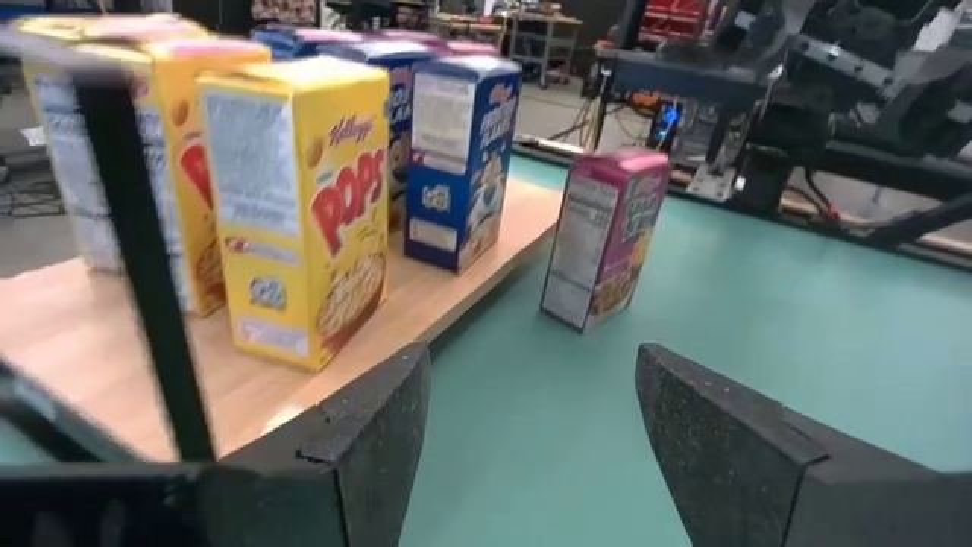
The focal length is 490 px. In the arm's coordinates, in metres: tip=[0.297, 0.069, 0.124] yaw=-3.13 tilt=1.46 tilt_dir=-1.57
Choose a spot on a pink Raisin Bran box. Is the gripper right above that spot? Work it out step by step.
Pink Raisin Bran box: pixel (615, 189)
Spot straight below the gripper: below the image
Error right in the image ~ 0.068 m
Error up in the image ~ 0.208 m
Image right, in the arm's axes = (cos(yaw), sin(yaw)) = (cos(-3.13), sin(-3.13)) = (-1.000, -0.012)
Image up, in the arm's axes = (-sin(yaw), cos(yaw)) = (0.012, -1.000)
Move = error right * image right + error up * image up = 0.068 * (-1.000, -0.012) + 0.208 * (0.012, -1.000) = (-0.066, -0.209) m
New position = tip + move = (0.297, 0.069) + (-0.066, -0.209) = (0.231, -0.140) m
Distance to move = sqrt((-0.066)**2 + (-0.209)**2) = 0.219 m
Lined up (within 0.02 m)? 0.219 >= 0.02, so no
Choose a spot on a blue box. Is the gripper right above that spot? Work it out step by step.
Blue box: pixel (295, 43)
Spot straight below the gripper: below the image
Error right in the image ~ -0.142 m
Error up in the image ~ 0.250 m
Image right, in the arm's axes = (cos(yaw), sin(yaw)) = (cos(-3.13), sin(-3.13)) = (-1.000, -0.012)
Image up, in the arm's axes = (-sin(yaw), cos(yaw)) = (0.012, -1.000)
Move = error right * image right + error up * image up = -0.142 * (-1.000, -0.012) + 0.250 * (0.012, -1.000) = (0.145, -0.248) m
New position = tip + move = (0.297, 0.069) + (0.145, -0.248) = (0.442, -0.179) m
Distance to move = sqrt(0.145**2 + (-0.248)**2) = 0.287 m
Lined up (within 0.02 m)? 0.287 >= 0.02, so no
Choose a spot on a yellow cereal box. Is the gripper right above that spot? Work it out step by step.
Yellow cereal box: pixel (295, 111)
Spot straight below the gripper: below the image
Error right in the image ~ -0.083 m
Error up in the image ~ 0.085 m
Image right, in the arm's axes = (cos(yaw), sin(yaw)) = (cos(-3.13), sin(-3.13)) = (-1.000, -0.012)
Image up, in the arm's axes = (-sin(yaw), cos(yaw)) = (0.012, -1.000)
Move = error right * image right + error up * image up = -0.083 * (-1.000, -0.012) + 0.085 * (0.012, -1.000) = (0.084, -0.084) m
New position = tip + move = (0.297, 0.069) + (0.084, -0.084) = (0.381, -0.015) m
Distance to move = sqrt(0.084**2 + (-0.084)**2) = 0.119 m
Lined up (within 0.02 m)? 0.119 >= 0.02, so no
